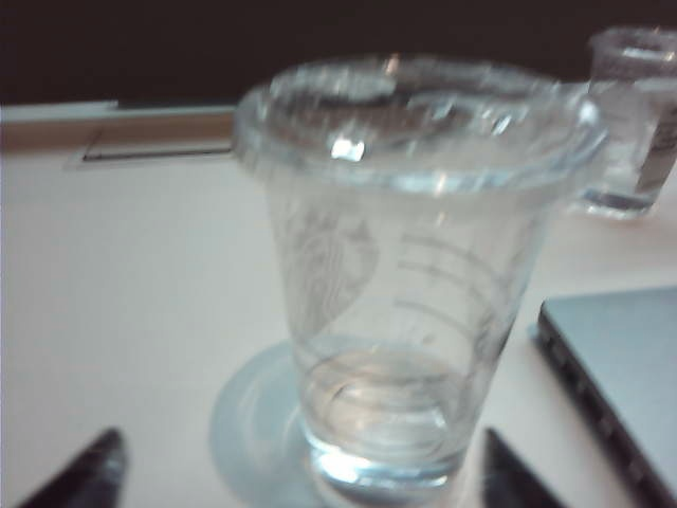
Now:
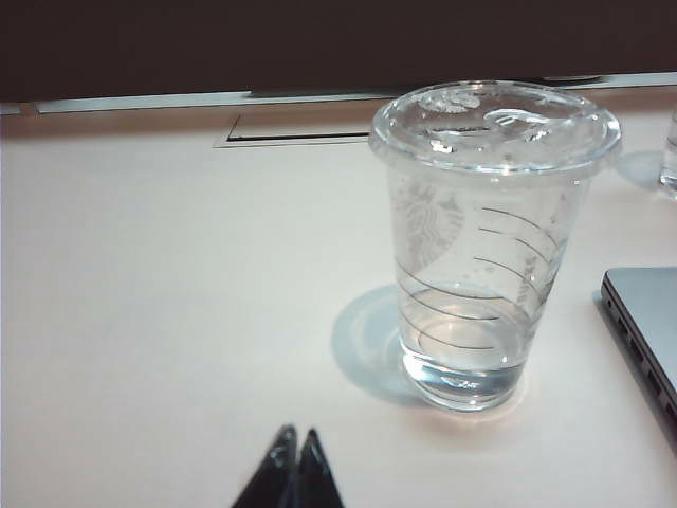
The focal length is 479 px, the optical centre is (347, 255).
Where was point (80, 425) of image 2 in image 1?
out of view
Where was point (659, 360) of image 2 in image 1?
[626, 419]
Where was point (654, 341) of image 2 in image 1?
[614, 393]
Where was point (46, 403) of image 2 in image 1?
out of view
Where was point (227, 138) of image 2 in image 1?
[84, 157]
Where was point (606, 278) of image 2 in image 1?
[545, 311]
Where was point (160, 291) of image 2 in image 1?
out of view
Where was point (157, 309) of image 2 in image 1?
out of view
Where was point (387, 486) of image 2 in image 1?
out of view
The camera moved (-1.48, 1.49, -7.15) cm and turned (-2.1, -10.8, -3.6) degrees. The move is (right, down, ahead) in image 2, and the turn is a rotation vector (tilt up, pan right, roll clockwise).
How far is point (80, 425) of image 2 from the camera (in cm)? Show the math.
Same point in image 1: out of view, so can't triangulate
Depth ≈ 25.8 cm
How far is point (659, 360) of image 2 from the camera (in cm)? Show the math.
Same point in image 1: (626, 419)
Lens distortion: small
Without the rotation = (626, 419) rotated by (2.1, 10.8, 3.6) degrees = (746, 443)
Parallax in x = 746 − 659 = 87 px
Pixels from centre = 746 − 347 = 399 px
Depth = (focal length × move right − pixels from centre × move ahead) ÷ parallax = (479 × (-1.48) − 399 × (-7.15)) ÷ 87 = (-708.92 − (-2852.85)) ÷ 87 = 2143.93 ÷ 87 = 24.6 cm
